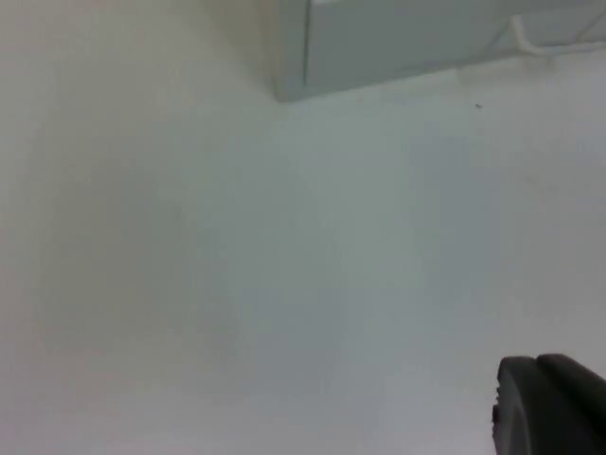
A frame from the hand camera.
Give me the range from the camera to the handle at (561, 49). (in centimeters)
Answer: 38.1 cm
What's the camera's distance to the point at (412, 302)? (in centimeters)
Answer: 35.4 cm
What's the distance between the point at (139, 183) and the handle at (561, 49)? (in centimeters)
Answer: 28.7 cm
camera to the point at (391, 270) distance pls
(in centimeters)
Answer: 35.9 cm
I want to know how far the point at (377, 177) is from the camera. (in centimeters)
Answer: 37.8 cm
